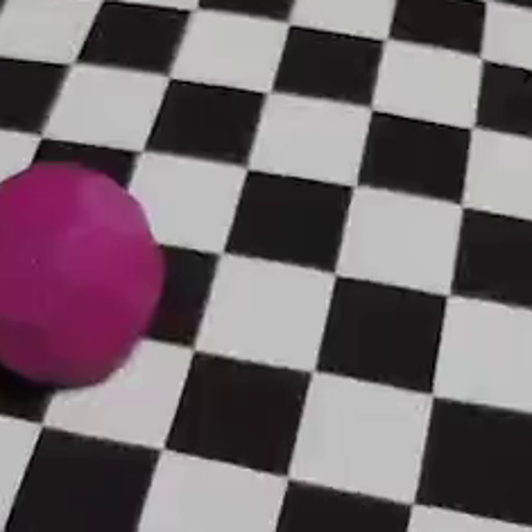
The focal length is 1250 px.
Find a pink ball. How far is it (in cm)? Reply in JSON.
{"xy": [59, 272], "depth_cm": 18.0}
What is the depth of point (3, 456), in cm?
19.7
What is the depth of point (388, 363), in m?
0.203
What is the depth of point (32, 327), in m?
0.182
